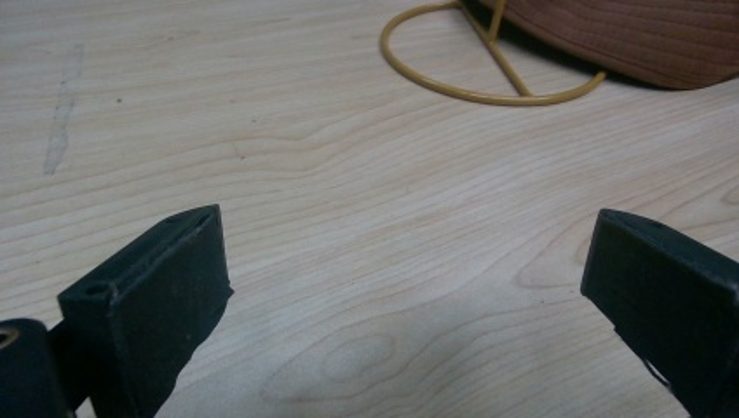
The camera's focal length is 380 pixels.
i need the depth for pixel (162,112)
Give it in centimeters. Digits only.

21.2

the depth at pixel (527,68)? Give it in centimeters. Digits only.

25.5

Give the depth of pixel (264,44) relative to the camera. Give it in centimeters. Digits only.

27.5

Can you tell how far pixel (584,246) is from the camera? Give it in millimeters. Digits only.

152

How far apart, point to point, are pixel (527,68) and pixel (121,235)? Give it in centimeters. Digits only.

25.5

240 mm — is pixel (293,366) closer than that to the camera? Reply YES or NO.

YES

